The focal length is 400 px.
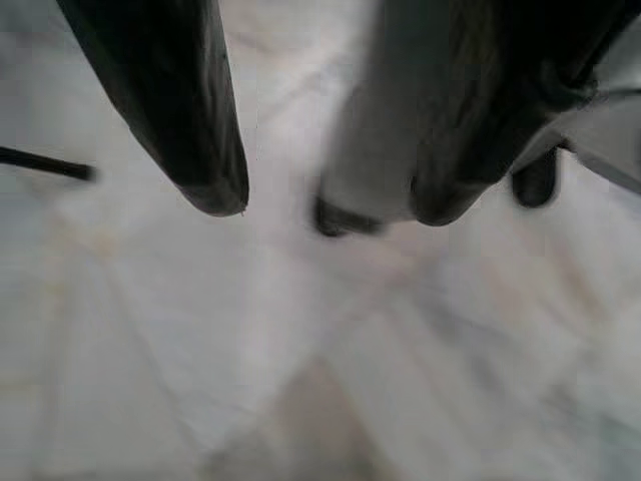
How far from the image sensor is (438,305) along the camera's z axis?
1.896ft

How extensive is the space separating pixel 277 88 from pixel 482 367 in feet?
1.660

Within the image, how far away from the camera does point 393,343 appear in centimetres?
57.5

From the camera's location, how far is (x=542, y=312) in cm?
58.3

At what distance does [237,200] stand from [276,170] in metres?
0.504

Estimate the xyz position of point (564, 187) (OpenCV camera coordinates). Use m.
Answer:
(0.363, -0.089, 0.588)

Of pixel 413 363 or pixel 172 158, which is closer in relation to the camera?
pixel 172 158

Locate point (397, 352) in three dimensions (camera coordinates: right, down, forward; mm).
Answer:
(111, 150, 574)

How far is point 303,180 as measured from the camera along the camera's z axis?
0.583m

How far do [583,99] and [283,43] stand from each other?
1.966 feet

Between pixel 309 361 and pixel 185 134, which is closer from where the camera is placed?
pixel 185 134

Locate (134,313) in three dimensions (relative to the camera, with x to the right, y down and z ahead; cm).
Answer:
(-26.7, 9.4, 57.3)

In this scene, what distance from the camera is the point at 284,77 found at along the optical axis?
587 mm

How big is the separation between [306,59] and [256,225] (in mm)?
257

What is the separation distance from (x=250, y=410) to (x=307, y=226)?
0.902 feet

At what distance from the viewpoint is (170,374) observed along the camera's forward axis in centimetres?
57.0

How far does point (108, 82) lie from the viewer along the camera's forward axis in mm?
61

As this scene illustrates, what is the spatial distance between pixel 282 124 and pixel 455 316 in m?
0.376

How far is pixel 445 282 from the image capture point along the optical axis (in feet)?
1.900

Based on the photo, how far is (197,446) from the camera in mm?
568
